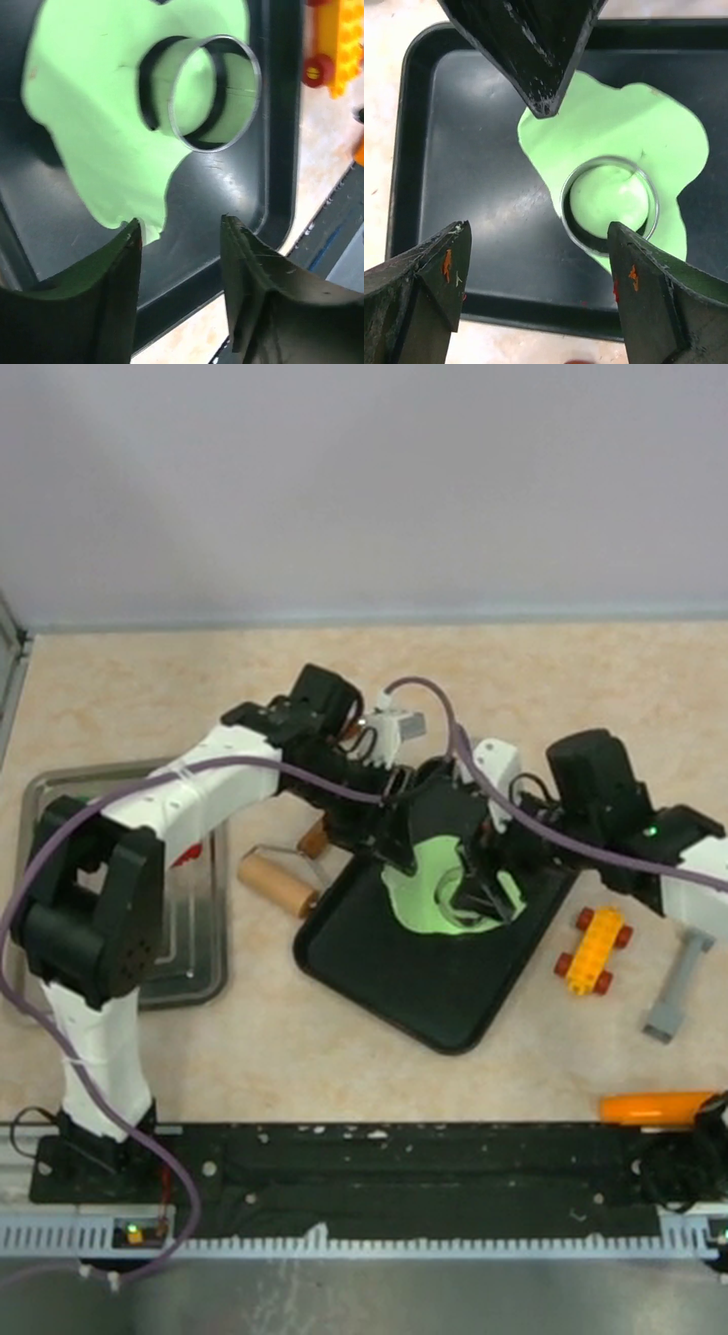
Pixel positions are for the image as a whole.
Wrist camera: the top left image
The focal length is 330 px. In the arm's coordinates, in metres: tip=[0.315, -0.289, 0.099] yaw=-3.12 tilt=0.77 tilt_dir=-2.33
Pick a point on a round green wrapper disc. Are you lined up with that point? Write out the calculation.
Round green wrapper disc: at (194, 95)
Spot straight below the gripper: (115, 175)
Offset right in the picture: about 0.061 m
Offset up in the picture: about 0.048 m
Picture right, in the arm's axes = (cos(yaw), sin(yaw)) = (cos(-3.12), sin(-3.12)) = (-1.000, -0.022)
Picture up, in the arm's axes = (-sin(yaw), cos(yaw)) = (0.022, -1.000)
Move = offset right * picture right + offset up * picture up = 0.061 * (-1.000, -0.022) + 0.048 * (0.022, -1.000) = (-0.060, -0.049) m
Target = tip + move = (0.315, -0.289) + (-0.060, -0.049) = (0.255, -0.338) m
Distance to move = sqrt((-0.060)^2 + (-0.049)^2) = 0.077 m
Lined up (within 0.02 m)? 0.077 >= 0.02, so no
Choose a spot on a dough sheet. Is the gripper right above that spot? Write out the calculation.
Dough sheet: at (87, 114)
Spot straight below the gripper: (115, 175)
Offset right in the picture: about -0.015 m
Offset up in the picture: about 0.041 m
Picture right, in the arm's axes = (cos(yaw), sin(yaw)) = (cos(-3.12), sin(-3.12)) = (-1.000, -0.022)
Picture up, in the arm's axes = (-sin(yaw), cos(yaw)) = (0.022, -1.000)
Move = offset right * picture right + offset up * picture up = -0.015 * (-1.000, -0.022) + 0.041 * (0.022, -1.000) = (0.016, -0.041) m
Target = tip + move = (0.315, -0.289) + (0.016, -0.041) = (0.331, -0.330) m
Distance to move = sqrt(0.016^2 + (-0.041)^2) = 0.044 m
Lined up (within 0.02 m)? 0.044 >= 0.02, so no
